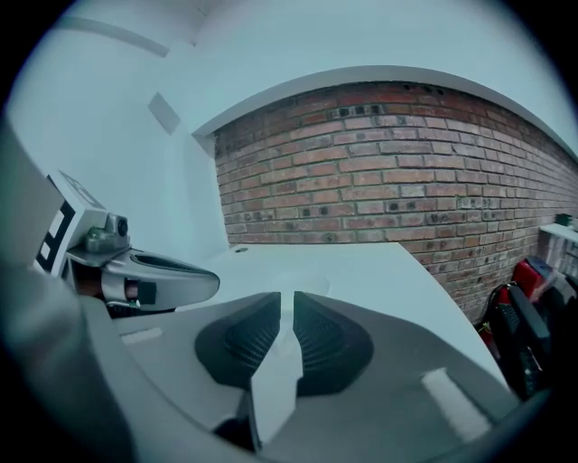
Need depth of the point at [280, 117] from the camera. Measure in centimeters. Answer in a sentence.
The camera is separated from the point at [280, 117] by 53.9 cm.
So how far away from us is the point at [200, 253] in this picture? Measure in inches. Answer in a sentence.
The depth of the point at [200, 253] is 26.0 in.
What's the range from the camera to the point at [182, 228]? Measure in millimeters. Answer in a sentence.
The point at [182, 228] is at a depth of 581 mm.
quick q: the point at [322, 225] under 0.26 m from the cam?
No.
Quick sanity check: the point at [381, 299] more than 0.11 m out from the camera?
Yes.
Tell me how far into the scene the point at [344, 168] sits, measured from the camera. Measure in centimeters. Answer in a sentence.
The point at [344, 168] appears at a camera distance of 50.6 cm.
